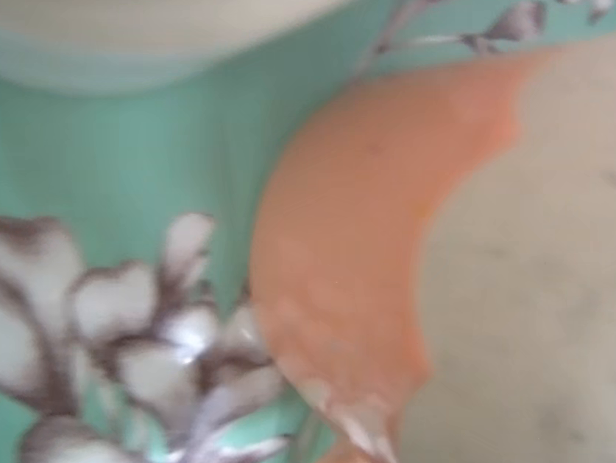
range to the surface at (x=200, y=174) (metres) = 0.11
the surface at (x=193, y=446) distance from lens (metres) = 0.12
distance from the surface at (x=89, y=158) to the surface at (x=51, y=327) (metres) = 0.03
